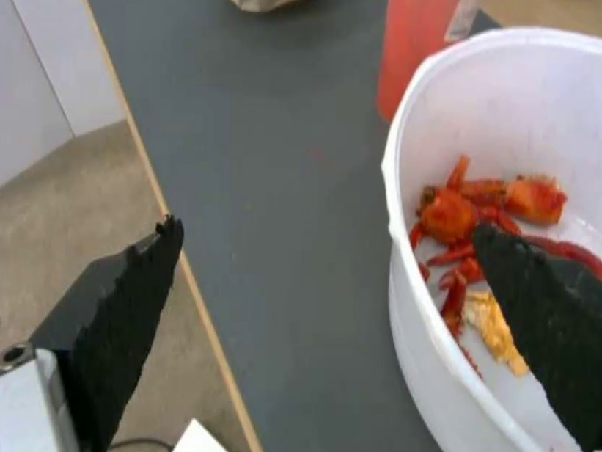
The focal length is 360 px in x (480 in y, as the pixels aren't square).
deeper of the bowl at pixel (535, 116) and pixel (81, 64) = pixel (81, 64)
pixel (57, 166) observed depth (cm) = 131
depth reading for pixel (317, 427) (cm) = 21
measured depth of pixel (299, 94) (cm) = 33
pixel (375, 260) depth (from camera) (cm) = 26
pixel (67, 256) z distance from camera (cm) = 114
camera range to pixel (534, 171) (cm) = 27
